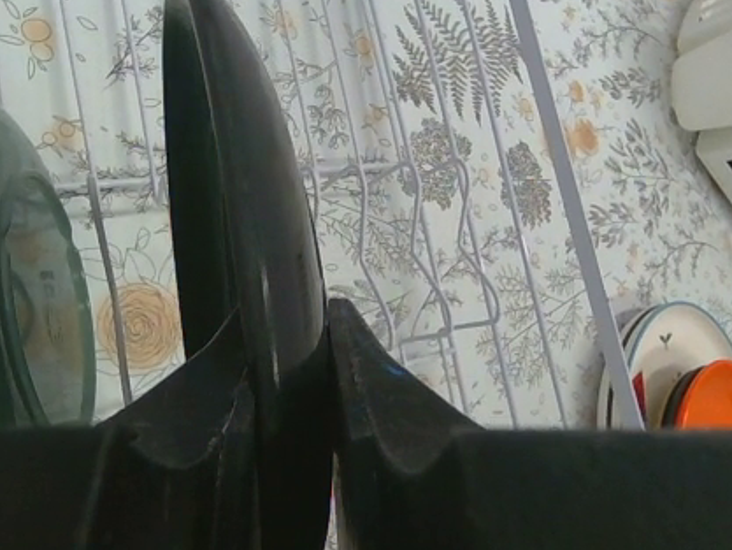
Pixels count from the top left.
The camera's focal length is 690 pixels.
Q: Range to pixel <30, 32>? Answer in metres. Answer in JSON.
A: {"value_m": 0.284}
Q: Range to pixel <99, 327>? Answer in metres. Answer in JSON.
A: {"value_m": 0.291}
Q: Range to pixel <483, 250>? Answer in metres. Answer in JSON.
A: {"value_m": 0.460}
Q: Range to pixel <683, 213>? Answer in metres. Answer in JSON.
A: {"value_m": 0.644}
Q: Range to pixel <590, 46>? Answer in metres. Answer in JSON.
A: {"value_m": 0.582}
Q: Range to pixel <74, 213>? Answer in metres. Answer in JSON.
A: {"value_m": 0.290}
